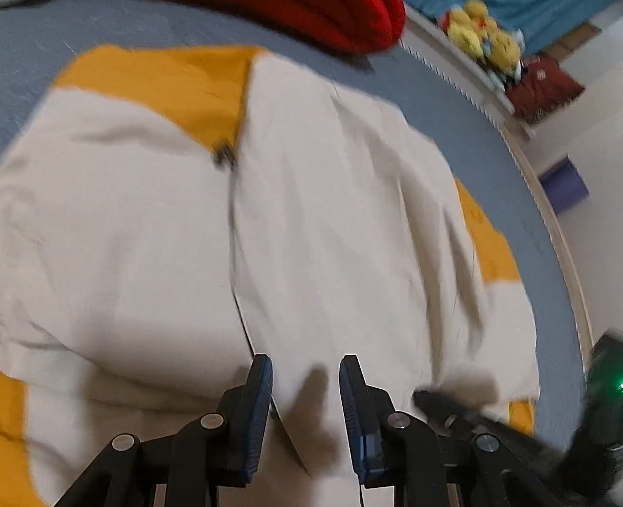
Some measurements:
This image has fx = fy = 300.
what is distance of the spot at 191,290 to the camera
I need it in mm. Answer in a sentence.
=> From the look of it, the spot at 191,290 is 150 mm from the camera.
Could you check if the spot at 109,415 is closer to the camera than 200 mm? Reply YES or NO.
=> YES
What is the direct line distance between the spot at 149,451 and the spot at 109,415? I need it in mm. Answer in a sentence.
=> Measured in 3D, the distance from the spot at 149,451 to the spot at 109,415 is 69 mm.
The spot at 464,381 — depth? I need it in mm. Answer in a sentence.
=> The estimated depth of the spot at 464,381 from the camera is 206 mm.
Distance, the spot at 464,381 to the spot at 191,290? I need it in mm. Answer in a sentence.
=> A straight line from the spot at 464,381 to the spot at 191,290 would be 213 mm long.
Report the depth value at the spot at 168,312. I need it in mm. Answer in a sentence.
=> The z-distance from the camera to the spot at 168,312 is 137 mm.
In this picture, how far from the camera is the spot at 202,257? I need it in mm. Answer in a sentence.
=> From the lens, the spot at 202,257 is about 162 mm away.
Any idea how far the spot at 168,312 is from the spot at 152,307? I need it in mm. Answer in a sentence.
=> The real-world distance between the spot at 168,312 and the spot at 152,307 is approximately 9 mm.
